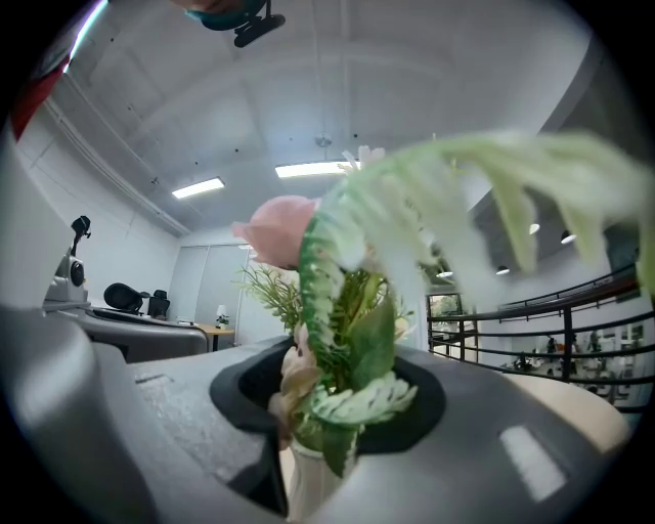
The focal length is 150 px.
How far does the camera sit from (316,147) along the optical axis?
7.523 feet

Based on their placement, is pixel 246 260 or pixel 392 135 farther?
pixel 246 260

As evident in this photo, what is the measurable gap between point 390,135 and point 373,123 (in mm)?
364

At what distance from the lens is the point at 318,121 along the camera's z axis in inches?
74.95

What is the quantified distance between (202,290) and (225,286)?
65.2 centimetres

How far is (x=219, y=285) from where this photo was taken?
2692 mm

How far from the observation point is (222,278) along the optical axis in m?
2.731

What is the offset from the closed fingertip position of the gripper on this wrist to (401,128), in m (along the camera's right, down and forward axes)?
(1.184, -2.183, 1.777)

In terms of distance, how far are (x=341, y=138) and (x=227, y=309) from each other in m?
3.625

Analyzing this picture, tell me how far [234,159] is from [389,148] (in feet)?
9.323

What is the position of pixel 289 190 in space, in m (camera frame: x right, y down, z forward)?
(-0.800, -1.431, 2.937)

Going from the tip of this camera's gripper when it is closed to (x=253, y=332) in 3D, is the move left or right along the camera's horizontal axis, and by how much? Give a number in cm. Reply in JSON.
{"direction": "left", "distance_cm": 129.3}

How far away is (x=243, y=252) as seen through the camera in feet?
9.476

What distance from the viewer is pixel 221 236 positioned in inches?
121.10

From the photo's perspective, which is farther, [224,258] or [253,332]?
[224,258]

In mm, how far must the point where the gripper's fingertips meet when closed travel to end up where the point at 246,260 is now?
3153

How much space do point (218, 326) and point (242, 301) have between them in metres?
0.612

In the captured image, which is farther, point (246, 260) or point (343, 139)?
point (246, 260)

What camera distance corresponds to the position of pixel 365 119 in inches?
72.35

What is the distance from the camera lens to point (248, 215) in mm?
3247

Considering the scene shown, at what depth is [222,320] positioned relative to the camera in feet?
6.946

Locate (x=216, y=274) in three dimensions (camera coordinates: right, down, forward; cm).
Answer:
(-230.9, 28.6, 277.2)

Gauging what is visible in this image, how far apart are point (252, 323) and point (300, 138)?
10.713 ft

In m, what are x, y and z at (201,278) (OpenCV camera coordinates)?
(-2.751, 0.389, 2.772)
